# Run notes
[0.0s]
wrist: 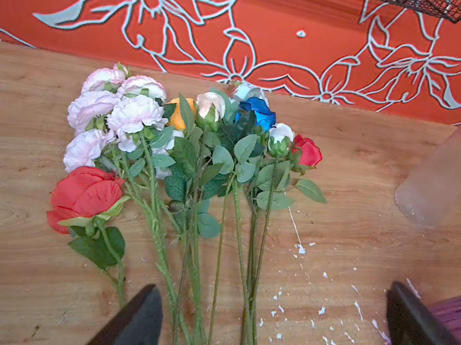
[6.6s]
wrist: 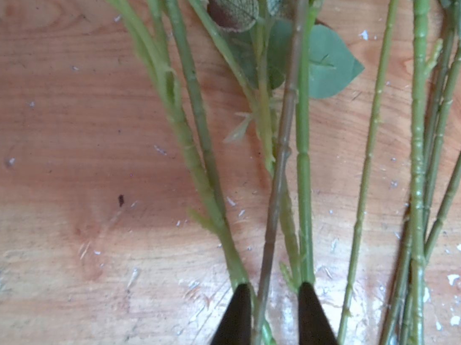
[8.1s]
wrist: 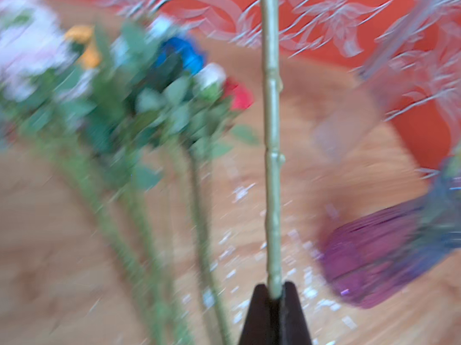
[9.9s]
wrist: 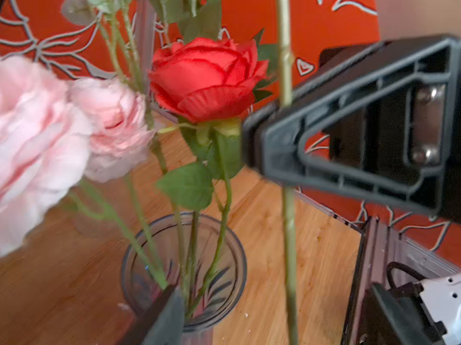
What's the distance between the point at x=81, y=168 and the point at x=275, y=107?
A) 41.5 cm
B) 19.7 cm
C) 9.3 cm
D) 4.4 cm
C
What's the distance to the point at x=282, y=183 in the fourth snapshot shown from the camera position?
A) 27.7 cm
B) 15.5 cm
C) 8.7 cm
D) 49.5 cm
C
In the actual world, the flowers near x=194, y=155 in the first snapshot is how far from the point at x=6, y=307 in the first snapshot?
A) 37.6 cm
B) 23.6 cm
B
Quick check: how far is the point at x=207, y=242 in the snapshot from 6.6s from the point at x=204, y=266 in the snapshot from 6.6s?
1.1 cm
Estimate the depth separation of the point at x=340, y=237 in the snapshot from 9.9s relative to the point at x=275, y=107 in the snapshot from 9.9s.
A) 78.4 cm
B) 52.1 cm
B
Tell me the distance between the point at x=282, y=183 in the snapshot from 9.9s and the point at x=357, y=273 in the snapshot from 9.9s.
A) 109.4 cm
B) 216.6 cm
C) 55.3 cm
C
